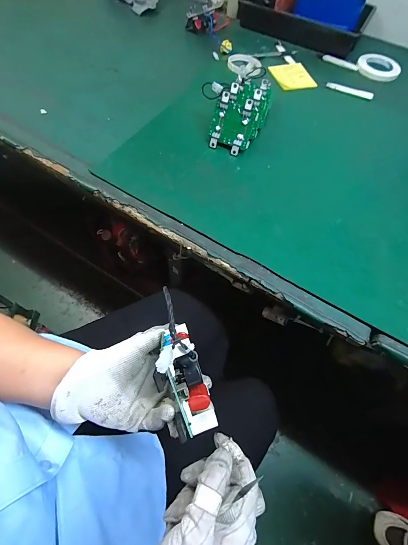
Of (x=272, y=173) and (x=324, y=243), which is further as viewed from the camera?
(x=272, y=173)

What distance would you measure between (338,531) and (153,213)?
3.666ft

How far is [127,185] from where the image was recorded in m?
0.483

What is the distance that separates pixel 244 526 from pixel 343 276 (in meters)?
0.357

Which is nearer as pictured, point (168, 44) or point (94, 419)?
point (94, 419)

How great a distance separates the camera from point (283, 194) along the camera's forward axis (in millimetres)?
518

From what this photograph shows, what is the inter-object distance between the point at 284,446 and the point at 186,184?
96.8 centimetres

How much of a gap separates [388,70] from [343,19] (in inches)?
8.37

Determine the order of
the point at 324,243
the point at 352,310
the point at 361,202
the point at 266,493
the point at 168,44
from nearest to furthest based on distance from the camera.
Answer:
the point at 352,310 < the point at 324,243 < the point at 361,202 < the point at 168,44 < the point at 266,493

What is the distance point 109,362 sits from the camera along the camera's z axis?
26.0 centimetres

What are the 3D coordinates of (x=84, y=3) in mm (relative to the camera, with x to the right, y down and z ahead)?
(-412, -932, 904)

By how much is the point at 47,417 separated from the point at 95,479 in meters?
0.101

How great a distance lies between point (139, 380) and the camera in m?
0.277

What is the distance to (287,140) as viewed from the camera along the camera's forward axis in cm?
59.2

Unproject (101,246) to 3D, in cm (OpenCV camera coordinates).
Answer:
(-41.8, -10.6, 107.6)

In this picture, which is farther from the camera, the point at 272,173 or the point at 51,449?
the point at 272,173

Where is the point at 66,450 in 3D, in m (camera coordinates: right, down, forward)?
(-0.142, 0.184, 0.275)

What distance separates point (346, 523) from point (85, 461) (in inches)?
38.38

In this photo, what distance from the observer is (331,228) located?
0.481m

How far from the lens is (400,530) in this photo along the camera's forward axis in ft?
2.325

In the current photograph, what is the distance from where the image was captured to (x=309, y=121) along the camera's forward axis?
636 mm

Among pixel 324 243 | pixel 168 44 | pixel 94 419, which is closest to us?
pixel 94 419

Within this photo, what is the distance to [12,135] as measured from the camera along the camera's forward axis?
1.826 ft
